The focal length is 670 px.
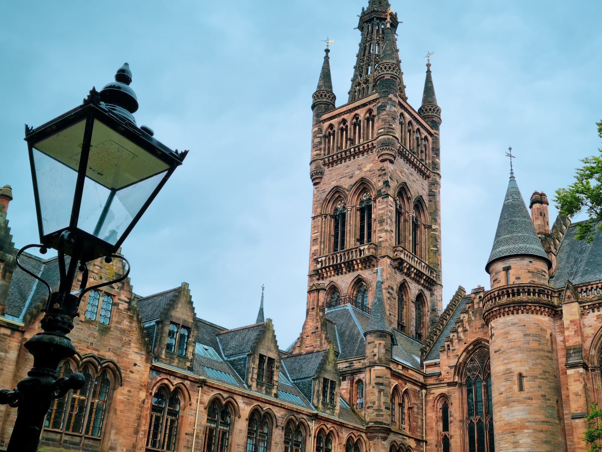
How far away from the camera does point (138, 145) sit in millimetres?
6077

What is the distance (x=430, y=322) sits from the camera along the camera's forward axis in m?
51.5

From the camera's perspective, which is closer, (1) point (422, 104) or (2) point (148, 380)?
(2) point (148, 380)

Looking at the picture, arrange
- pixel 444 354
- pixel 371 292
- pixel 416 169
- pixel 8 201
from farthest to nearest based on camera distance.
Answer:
pixel 416 169, pixel 371 292, pixel 444 354, pixel 8 201

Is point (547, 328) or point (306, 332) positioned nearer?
point (547, 328)

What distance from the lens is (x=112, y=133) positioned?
19.7ft

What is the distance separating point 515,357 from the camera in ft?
104

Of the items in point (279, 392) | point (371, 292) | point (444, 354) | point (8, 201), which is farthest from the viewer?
point (371, 292)

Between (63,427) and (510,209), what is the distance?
24516 millimetres

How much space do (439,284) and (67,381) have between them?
5072cm

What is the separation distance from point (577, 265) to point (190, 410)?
22.3 metres

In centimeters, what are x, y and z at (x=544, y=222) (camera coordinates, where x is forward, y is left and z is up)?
(3953, -1462, 24)

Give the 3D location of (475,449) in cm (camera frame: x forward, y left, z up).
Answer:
(3576, -954, -1222)

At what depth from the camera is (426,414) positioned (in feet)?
126

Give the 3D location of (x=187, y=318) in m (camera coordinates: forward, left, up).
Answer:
(27.38, 4.55, -3.75)

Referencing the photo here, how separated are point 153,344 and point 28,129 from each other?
20695 millimetres

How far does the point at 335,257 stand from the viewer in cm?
5220

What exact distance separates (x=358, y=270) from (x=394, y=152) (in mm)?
10209

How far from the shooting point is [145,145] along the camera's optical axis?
6080 millimetres

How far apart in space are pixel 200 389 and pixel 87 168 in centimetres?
2139

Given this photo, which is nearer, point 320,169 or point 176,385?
point 176,385

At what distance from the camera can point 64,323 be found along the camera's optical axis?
5866 mm

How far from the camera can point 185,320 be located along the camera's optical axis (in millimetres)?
27292
